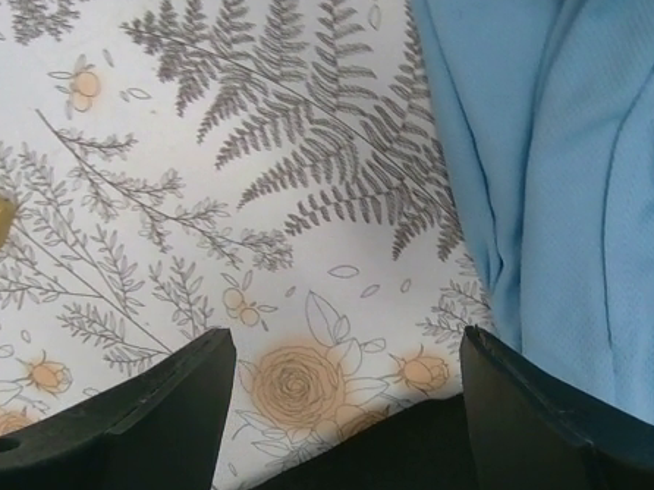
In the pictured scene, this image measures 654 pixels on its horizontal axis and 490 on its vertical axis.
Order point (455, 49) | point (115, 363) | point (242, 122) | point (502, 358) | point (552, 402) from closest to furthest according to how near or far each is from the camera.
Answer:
point (552, 402) < point (502, 358) < point (455, 49) < point (242, 122) < point (115, 363)

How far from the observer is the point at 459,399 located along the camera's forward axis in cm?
23.1

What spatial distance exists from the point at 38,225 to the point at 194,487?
0.596 ft

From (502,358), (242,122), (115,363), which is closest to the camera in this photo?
(502,358)

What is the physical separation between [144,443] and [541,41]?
0.18 m

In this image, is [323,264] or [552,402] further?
[323,264]

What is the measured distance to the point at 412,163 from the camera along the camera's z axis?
0.23m

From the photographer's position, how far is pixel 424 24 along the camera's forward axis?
207 mm

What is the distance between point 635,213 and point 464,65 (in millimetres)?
79

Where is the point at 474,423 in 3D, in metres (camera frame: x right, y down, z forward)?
(0.034, 0.041, 0.131)

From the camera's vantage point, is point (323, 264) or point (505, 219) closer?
point (505, 219)

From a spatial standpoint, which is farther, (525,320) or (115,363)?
(115,363)

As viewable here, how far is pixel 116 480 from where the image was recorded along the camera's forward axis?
3.00 inches

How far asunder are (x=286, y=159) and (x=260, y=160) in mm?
11

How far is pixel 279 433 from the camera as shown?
259 mm

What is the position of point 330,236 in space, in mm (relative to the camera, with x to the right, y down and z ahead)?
(2, -3, 237)

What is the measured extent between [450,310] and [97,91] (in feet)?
0.56

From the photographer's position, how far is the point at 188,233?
245 mm

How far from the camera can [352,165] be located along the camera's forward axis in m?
0.23

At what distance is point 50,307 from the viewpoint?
26.2 centimetres

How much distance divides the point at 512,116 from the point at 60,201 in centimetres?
18.7

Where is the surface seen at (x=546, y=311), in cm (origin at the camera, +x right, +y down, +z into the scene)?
(7.8, 2.4, 20.0)

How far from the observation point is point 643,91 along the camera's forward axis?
18.1 centimetres
